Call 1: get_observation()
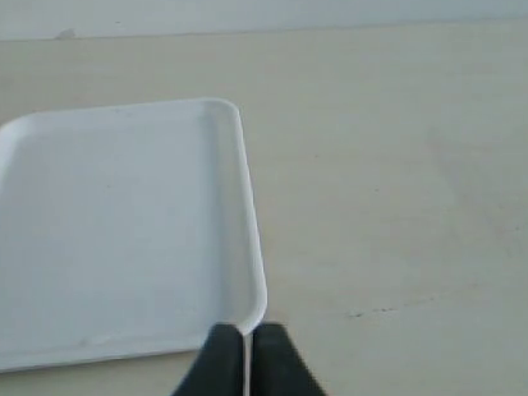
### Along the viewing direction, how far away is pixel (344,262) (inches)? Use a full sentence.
Pixel (344,262) is at a depth of 14.8in.

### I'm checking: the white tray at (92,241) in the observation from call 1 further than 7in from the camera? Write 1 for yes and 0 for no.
1

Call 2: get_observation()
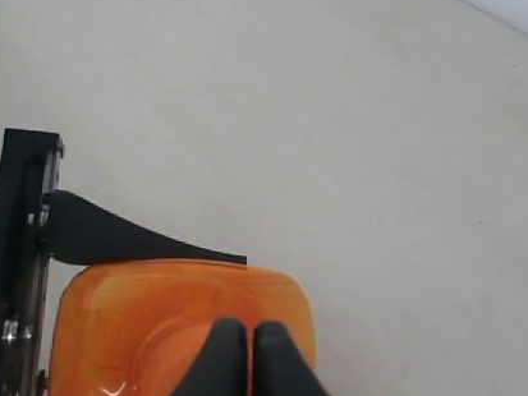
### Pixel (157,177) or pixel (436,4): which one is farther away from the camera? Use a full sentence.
Ranking pixel (157,177) and pixel (436,4) by depth, the farther comes out as pixel (436,4).

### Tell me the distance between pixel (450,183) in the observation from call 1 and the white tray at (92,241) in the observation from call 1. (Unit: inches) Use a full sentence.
A straight line from pixel (450,183) in the observation from call 1 to the white tray at (92,241) in the observation from call 1 would be 9.5in long.

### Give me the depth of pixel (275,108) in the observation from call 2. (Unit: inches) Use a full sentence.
The camera depth at pixel (275,108) in the observation from call 2 is 20.5in.

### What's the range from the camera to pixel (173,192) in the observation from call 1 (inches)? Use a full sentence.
The estimated depth of pixel (173,192) in the observation from call 1 from the camera is 17.3in.

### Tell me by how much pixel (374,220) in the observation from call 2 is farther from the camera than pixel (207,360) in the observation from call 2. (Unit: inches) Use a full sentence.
Pixel (374,220) in the observation from call 2 sits deeper in the scene than pixel (207,360) in the observation from call 2, by 13.6in.

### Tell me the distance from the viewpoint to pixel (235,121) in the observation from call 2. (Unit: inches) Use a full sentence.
Along the camera's viewing axis, pixel (235,121) in the observation from call 2 is 20.4in out.

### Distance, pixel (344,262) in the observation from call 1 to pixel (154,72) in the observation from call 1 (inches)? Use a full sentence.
distance from pixel (344,262) in the observation from call 1 to pixel (154,72) in the observation from call 1 is roughly 12.1in

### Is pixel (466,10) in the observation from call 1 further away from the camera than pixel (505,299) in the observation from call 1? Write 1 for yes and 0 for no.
1

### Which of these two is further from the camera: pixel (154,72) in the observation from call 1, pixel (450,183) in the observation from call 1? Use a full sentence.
Between pixel (154,72) in the observation from call 1 and pixel (450,183) in the observation from call 1, the object deeper in the scene is pixel (154,72) in the observation from call 1.

